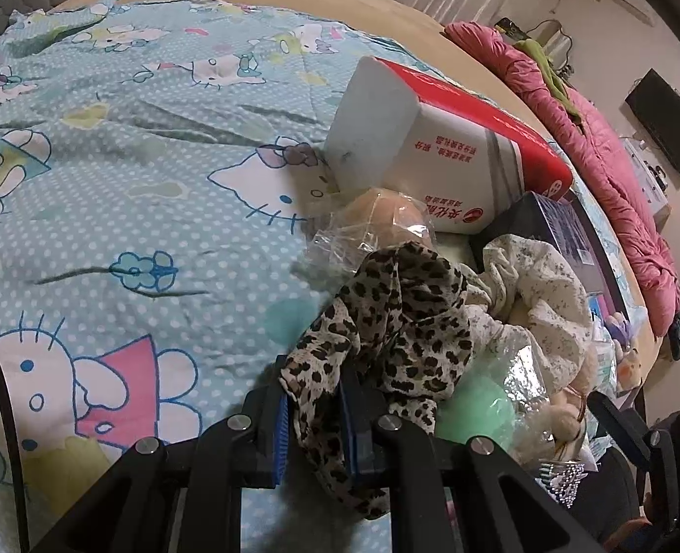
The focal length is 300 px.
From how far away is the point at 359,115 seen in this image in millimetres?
156

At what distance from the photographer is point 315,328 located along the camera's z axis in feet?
0.389

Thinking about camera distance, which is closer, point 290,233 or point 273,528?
point 273,528

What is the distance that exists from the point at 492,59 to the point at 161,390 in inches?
48.75

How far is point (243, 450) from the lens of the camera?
68mm

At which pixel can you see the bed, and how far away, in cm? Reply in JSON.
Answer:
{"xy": [121, 198], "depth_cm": 11.9}

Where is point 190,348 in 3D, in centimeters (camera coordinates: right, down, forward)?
(-5.6, 2.7, 10.2)

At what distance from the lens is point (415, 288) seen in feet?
0.391

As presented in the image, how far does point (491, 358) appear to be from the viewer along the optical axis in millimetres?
120

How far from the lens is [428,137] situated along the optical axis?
12.6 centimetres

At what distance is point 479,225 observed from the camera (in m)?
0.201

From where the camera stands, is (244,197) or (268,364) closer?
(268,364)

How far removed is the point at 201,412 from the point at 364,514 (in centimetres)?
7.2

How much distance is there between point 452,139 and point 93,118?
0.707ft

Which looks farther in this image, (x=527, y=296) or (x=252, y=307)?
(x=527, y=296)

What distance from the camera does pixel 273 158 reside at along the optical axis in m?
0.176

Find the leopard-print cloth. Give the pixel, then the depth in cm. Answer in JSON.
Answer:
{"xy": [397, 316], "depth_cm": 11.9}

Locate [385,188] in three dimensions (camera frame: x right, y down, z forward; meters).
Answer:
(0.024, -0.045, 0.150)

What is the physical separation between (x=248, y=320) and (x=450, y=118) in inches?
5.06
